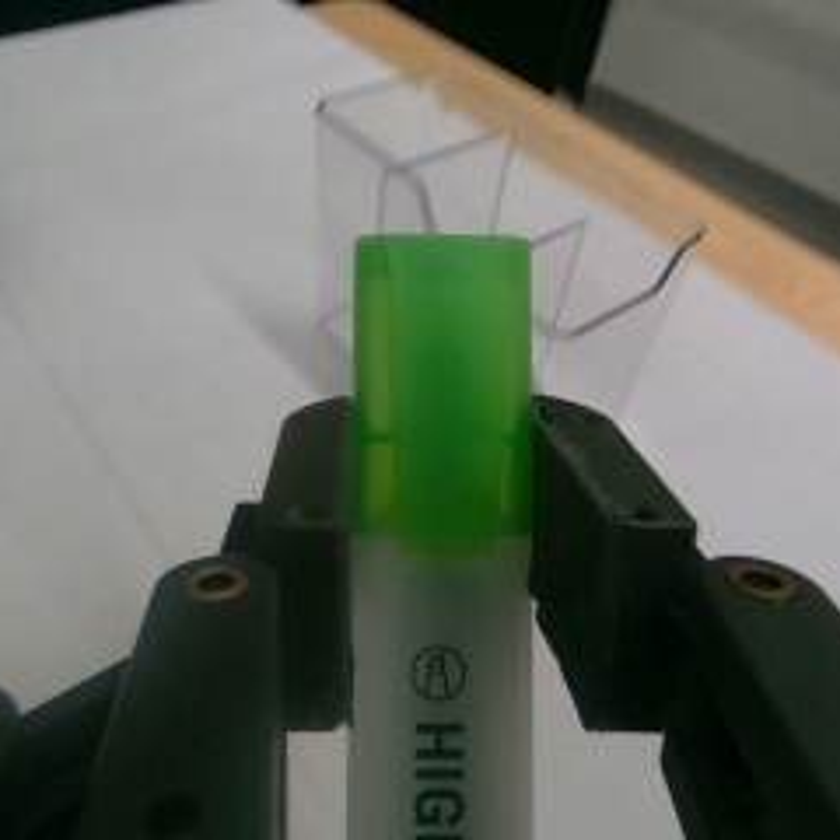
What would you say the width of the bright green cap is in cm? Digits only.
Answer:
2.1
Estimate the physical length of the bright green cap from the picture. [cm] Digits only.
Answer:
3.9
